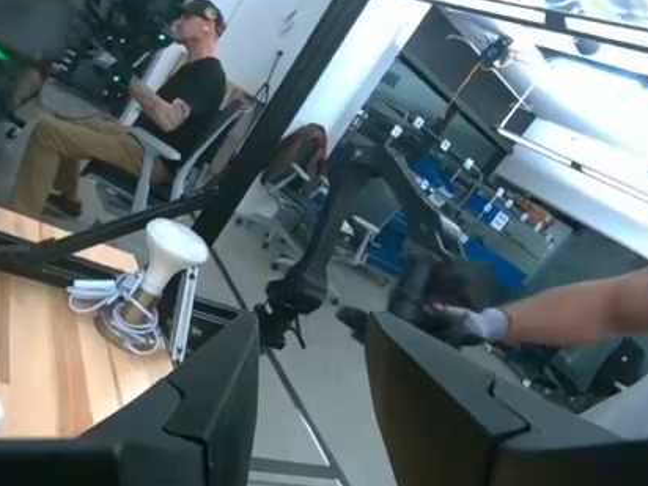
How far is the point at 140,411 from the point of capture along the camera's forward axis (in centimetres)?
6.2

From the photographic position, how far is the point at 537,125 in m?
5.477

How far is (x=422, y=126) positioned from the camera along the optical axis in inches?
213.13

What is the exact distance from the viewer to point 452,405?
0.069 metres

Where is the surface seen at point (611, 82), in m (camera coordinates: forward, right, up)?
(4.480, 2.371, 1.336)

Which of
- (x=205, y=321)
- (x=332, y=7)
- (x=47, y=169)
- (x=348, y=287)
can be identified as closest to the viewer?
(x=332, y=7)

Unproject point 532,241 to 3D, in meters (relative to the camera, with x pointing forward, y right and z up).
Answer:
(5.490, 2.131, 0.016)

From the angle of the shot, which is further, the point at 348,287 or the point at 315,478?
the point at 348,287

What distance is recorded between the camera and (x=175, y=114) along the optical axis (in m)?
2.271

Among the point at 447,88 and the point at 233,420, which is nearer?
the point at 233,420

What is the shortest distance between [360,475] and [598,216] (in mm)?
3851

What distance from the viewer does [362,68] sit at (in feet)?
16.181

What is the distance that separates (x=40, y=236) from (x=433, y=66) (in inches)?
202.00

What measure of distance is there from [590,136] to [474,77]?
49.08 inches

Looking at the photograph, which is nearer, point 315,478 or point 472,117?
point 315,478

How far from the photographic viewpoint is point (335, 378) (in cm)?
333.6

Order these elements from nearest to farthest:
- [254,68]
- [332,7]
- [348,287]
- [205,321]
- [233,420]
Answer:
1. [233,420]
2. [332,7]
3. [205,321]
4. [254,68]
5. [348,287]

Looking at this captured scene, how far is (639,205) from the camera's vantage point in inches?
196.29

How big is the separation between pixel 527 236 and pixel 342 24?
17.106 feet

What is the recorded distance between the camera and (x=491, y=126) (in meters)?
5.602

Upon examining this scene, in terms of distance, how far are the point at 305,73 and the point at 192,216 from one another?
271 mm

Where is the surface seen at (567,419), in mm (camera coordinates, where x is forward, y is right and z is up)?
(65, 30, -22)

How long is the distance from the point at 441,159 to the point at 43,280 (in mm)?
5188
